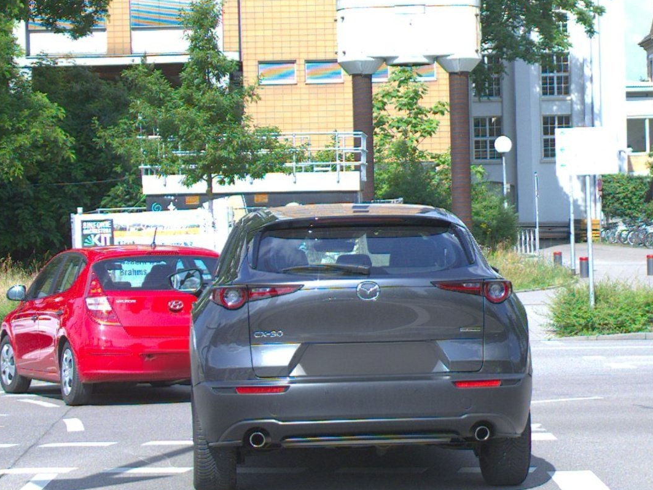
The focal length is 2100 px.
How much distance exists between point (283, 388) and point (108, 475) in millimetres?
2371

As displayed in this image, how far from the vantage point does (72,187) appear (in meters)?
53.3

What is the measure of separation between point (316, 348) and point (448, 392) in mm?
683

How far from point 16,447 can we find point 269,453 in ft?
14.9

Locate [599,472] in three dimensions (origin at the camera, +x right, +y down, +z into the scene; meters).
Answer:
(1.54, 1.28, 11.90)

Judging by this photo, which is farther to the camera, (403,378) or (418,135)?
(418,135)

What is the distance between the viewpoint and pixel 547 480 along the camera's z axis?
10.8 m

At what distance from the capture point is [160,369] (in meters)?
18.5

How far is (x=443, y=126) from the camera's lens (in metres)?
60.3

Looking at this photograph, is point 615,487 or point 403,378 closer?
point 403,378

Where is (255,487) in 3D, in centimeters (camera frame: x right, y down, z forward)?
(-36, 122, 1071)

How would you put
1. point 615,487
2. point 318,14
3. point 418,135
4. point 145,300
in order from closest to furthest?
point 615,487 < point 145,300 < point 418,135 < point 318,14

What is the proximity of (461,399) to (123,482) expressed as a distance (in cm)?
251

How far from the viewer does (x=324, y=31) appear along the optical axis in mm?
73250

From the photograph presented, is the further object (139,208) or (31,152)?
(139,208)

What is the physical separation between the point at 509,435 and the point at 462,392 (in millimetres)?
697

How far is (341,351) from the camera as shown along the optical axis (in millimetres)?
10298

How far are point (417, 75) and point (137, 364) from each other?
1702 inches

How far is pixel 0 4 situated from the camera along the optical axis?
4764cm

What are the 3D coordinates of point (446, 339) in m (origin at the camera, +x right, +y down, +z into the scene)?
(0.59, 0.46, 10.33)

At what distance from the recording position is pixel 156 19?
73498 mm

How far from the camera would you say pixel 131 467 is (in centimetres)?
1265

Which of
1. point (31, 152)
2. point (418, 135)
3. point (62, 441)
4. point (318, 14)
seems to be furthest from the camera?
point (318, 14)
